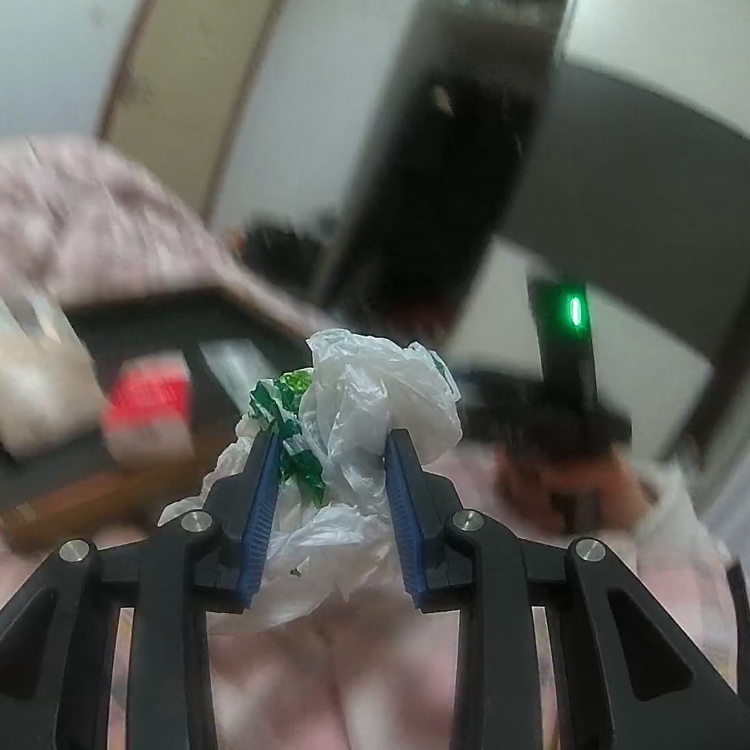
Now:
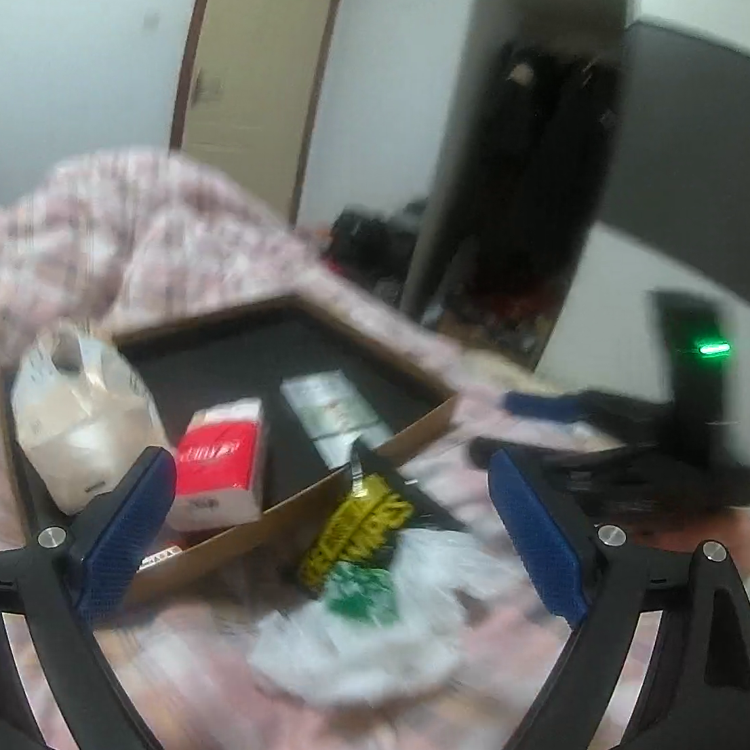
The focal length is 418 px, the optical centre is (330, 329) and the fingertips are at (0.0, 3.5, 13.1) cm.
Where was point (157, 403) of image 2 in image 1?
[93, 360]
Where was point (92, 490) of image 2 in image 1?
[36, 431]
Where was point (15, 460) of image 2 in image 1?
out of view
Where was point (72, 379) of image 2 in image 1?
[27, 326]
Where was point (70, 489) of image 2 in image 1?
[16, 429]
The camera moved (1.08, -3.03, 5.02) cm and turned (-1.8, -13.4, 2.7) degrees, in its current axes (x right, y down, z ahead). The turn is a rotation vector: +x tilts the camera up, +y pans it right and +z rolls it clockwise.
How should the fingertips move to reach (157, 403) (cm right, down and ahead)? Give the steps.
In image 1: (93, 360)
Lens distortion: too large to triangulate
Estimated depth ~ 31.8 cm
Right of the camera ~ -14.2 cm
Down from the camera ~ 6.0 cm
Offset = (right, down, depth) - fingertips = (-14.2, 6.0, 31.8) - (0.0, 3.5, 13.1) = (-14.2, 2.5, 18.7) cm
Is that point where the fingertips would close? no
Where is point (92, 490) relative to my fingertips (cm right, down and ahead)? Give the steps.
In image 1: (36, 431)
Lens distortion: too large to triangulate
Estimated depth ~ 21.3 cm
Right of the camera ~ -14.7 cm
Down from the camera ~ 9.9 cm
Offset = (right, down, depth) - fingertips = (-14.7, 9.9, 21.3) - (0.0, 3.5, 13.1) = (-14.7, 6.4, 8.2) cm
Is that point where the fingertips would close? no
